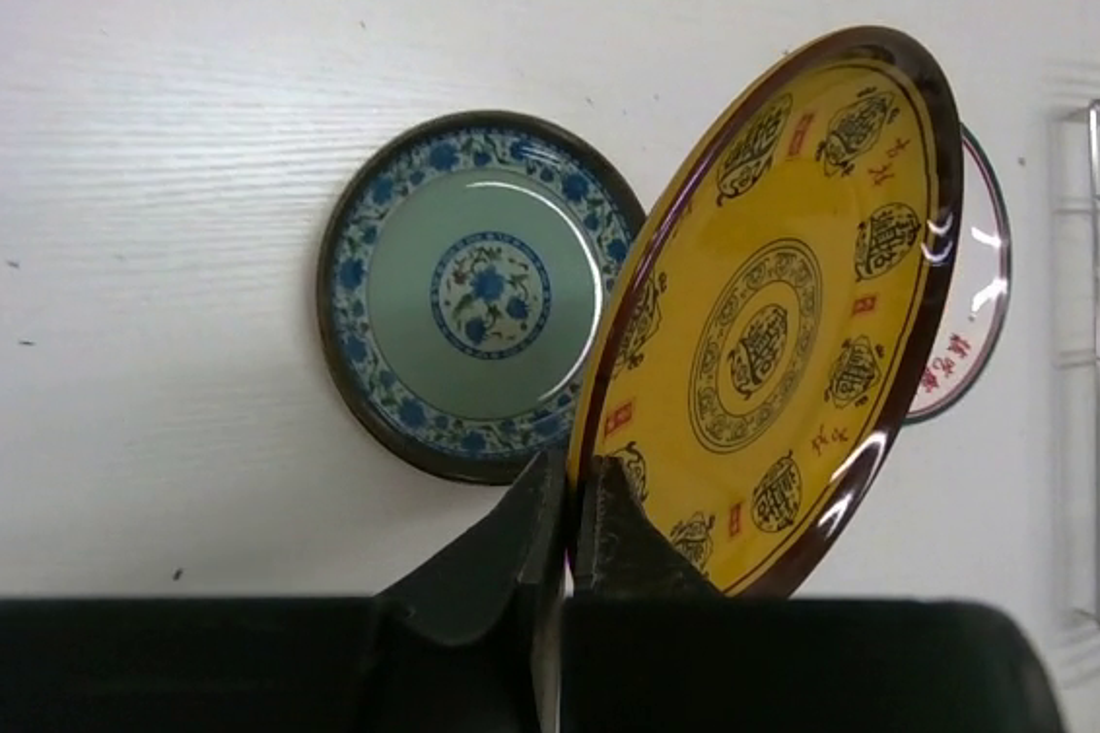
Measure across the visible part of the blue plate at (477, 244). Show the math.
True size: about 14.8 cm
Edge pixels: (403, 457), (523, 115)
Size in pixels = sqrt((523 - 403)^2 + (457 - 115)^2) = 362 px
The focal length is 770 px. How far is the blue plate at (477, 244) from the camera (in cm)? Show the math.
Depth = focal length * true size / size in pixels = 770 * 14.8 / 362 = 31.5 cm
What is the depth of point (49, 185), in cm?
25.9
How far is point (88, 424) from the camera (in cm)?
26.8
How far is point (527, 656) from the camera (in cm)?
8.4
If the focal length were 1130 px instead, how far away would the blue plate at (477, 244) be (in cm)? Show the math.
Depth = focal length * true size / size in pixels = 1130 * 14.8 / 362 = 46.2 cm
